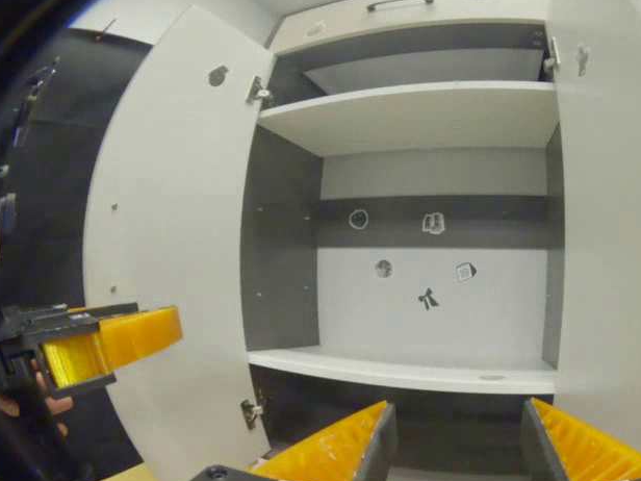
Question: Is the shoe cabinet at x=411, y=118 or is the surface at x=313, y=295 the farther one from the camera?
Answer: The farther one is the surface at x=313, y=295.

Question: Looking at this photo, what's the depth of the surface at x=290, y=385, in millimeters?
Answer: I'd say 621 millimeters.

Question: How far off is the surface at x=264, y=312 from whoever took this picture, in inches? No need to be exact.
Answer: Approximately 24 inches.

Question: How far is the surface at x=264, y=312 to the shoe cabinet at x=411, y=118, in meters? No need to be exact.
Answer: approx 0.46 meters

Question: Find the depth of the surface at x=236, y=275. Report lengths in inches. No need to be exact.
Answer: Around 21 inches.

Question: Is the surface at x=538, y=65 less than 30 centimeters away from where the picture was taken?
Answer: No.

